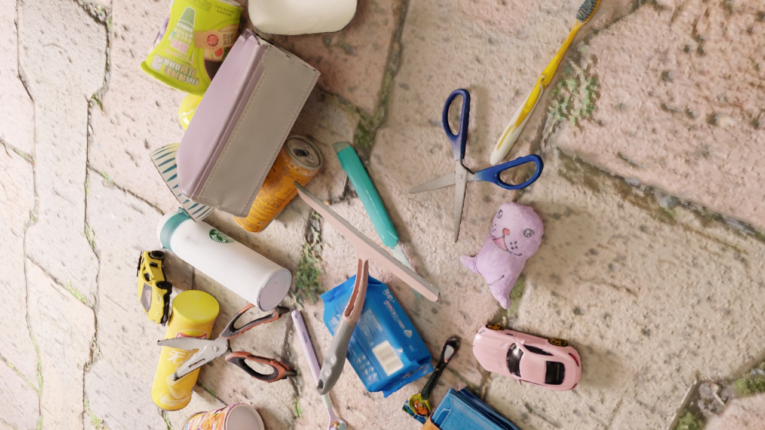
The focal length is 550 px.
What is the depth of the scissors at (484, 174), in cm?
59.6
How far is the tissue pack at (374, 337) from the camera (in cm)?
69.8
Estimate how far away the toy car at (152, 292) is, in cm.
88.5
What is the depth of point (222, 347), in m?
0.82
